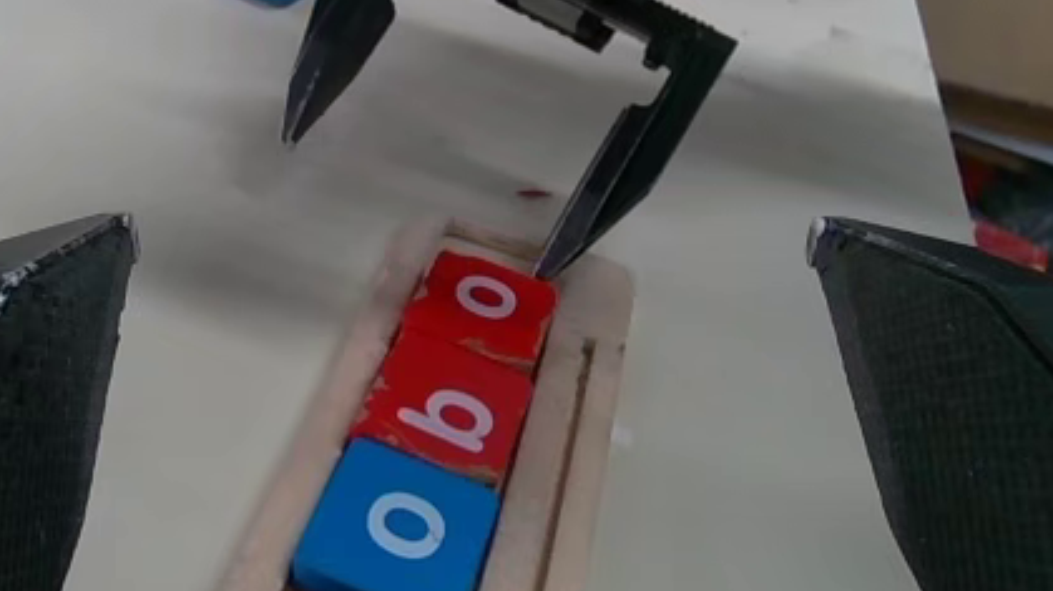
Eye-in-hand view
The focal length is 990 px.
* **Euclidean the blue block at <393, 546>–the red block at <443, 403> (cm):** 3.9
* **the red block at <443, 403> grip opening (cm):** 3.3
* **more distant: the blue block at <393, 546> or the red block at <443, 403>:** red block
